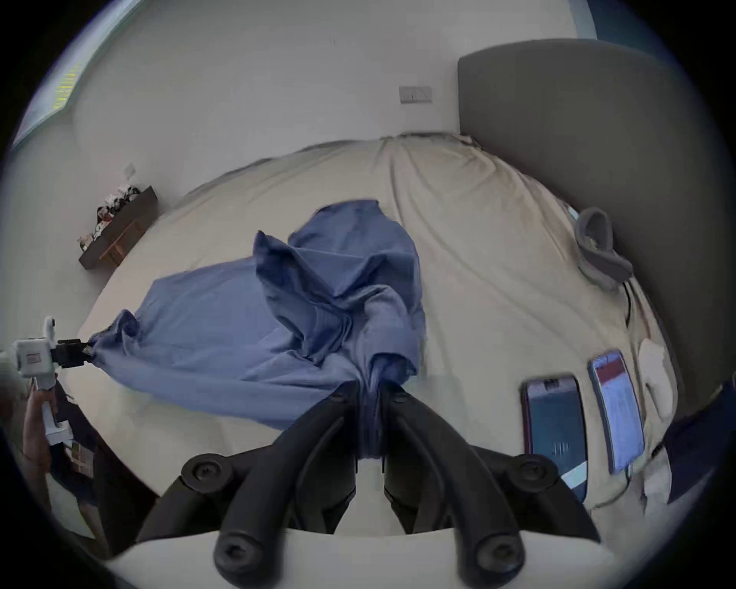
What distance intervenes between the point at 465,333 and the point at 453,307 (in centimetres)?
3.9

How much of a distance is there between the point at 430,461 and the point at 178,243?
2.825ft

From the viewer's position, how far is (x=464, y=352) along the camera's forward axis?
0.749 feet

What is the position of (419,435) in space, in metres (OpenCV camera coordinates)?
(0.017, 0.047, 0.063)

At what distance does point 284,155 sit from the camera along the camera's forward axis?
105.1 centimetres

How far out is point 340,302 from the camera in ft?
0.734

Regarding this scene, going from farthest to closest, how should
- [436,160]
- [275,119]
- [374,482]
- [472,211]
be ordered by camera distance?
[275,119]
[436,160]
[472,211]
[374,482]

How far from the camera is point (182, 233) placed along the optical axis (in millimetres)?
596

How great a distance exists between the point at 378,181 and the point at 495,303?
474mm

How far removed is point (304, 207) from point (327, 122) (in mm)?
820

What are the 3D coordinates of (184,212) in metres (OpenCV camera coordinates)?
(-0.919, -0.416, 0.790)

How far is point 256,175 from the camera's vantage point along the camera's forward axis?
88.2cm

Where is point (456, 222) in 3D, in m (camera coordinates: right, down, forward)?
(0.172, -0.140, 0.389)

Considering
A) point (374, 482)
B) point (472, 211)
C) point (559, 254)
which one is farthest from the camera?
point (472, 211)

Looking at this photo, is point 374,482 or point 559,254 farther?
point 559,254

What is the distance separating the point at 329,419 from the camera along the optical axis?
7.4cm

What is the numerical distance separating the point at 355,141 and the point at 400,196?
2.718 feet

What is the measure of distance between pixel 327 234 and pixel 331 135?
3.315ft

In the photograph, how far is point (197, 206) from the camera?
788mm

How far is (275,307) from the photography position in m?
0.219

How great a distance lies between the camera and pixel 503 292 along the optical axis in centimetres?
27.2

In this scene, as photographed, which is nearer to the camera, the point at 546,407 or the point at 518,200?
the point at 546,407
